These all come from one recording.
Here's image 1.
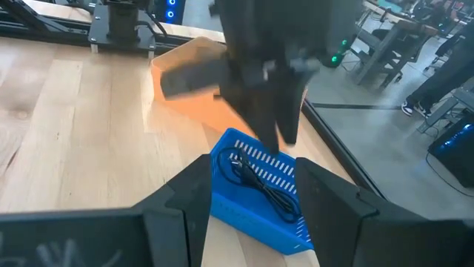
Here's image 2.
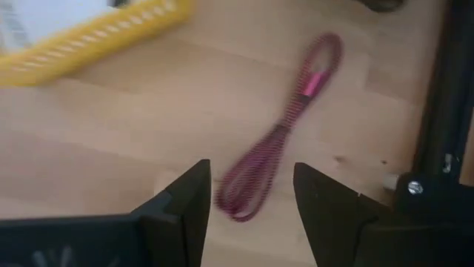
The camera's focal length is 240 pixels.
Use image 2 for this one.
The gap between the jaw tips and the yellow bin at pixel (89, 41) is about five inches.
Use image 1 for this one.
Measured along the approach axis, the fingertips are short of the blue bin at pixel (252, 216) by four inches.
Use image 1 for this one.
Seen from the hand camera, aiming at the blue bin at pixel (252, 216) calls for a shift down.
